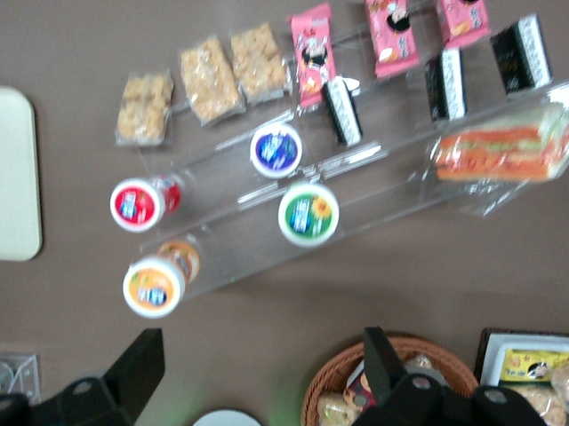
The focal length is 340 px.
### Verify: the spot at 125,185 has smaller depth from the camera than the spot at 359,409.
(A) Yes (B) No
(A)

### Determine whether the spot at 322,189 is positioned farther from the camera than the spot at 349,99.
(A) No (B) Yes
(A)

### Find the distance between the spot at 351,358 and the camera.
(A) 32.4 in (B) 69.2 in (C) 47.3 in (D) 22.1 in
(D)

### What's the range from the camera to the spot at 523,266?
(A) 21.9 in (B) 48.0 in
(A)

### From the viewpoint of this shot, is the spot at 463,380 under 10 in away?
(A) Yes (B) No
(B)

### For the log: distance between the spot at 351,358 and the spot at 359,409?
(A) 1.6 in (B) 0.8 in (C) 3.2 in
(C)

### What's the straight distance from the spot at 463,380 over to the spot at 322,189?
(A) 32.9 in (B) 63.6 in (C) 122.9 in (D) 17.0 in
(D)

